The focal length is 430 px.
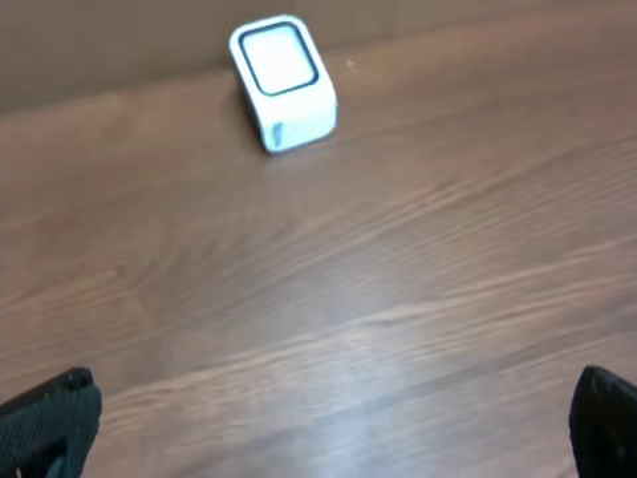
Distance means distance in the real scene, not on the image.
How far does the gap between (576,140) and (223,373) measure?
19.17 inches

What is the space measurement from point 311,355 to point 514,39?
53.1 centimetres

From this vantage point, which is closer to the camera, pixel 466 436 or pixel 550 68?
pixel 466 436

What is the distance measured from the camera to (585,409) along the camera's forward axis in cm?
9.0

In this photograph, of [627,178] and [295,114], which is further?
[627,178]

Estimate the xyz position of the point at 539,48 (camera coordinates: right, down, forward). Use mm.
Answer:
(309, -267, 606)

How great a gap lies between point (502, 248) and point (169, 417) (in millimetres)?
359

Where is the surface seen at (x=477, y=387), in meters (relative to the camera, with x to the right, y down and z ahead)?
(0.140, 0.131, 0.384)

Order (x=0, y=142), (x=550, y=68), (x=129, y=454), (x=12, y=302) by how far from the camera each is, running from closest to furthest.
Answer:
(x=129, y=454)
(x=12, y=302)
(x=0, y=142)
(x=550, y=68)

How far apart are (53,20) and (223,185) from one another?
0.266 m

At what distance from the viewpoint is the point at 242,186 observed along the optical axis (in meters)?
0.477

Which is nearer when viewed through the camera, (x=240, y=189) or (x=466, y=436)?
(x=466, y=436)

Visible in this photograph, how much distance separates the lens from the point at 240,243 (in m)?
0.443

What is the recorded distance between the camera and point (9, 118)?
51.5 centimetres

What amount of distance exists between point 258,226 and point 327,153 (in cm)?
12.4

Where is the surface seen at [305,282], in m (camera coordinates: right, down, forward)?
(-0.013, 0.042, 0.425)

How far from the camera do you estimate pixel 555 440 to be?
36.5 cm

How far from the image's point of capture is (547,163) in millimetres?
507

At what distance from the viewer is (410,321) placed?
41.0 cm

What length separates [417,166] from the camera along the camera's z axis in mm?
499

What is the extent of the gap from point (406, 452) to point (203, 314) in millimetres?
216

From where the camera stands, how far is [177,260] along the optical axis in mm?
432

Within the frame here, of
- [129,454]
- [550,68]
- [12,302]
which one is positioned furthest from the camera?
[550,68]
